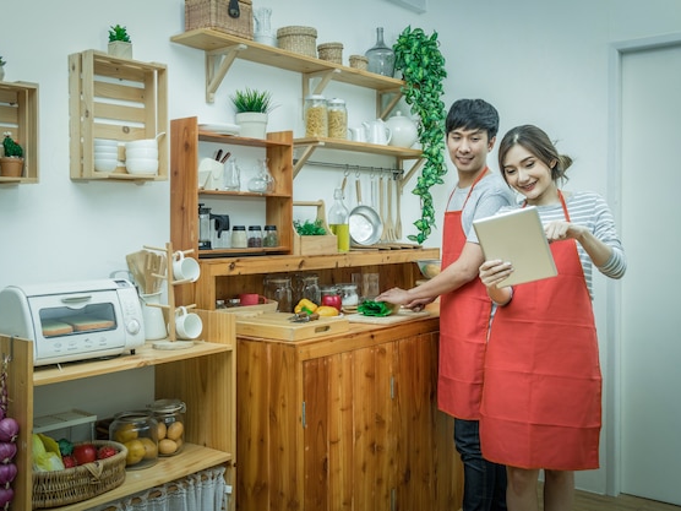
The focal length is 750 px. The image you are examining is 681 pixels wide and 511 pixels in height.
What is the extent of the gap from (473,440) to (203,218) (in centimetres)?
133

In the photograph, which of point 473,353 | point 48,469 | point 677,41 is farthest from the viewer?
point 677,41

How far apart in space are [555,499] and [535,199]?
1.02m

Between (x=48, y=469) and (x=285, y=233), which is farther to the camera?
(x=285, y=233)

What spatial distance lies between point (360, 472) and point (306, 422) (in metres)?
0.39

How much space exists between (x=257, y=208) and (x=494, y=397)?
135 cm

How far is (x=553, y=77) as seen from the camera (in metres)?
4.01

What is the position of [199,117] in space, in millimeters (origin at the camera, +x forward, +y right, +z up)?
(3051, -575, 562)

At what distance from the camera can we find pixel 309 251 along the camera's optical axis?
10.4 feet

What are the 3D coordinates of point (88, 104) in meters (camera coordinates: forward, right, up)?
(2.50, -0.84, 0.50)

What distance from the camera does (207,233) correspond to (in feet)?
9.58

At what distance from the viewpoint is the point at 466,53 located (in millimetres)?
4347

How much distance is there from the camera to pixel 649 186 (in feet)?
12.3

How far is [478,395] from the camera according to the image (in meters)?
2.76

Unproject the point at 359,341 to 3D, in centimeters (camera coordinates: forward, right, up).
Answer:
(283, 7, -32)

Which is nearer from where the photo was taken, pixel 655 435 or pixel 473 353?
pixel 473 353

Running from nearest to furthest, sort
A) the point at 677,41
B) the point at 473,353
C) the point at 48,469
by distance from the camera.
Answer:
the point at 48,469, the point at 473,353, the point at 677,41

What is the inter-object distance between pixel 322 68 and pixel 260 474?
5.98 feet

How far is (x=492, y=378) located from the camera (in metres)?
2.51

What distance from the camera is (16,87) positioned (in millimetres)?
2293

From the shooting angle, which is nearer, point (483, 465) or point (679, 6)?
point (483, 465)

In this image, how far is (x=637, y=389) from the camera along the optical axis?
3782 millimetres

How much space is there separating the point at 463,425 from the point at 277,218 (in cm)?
115
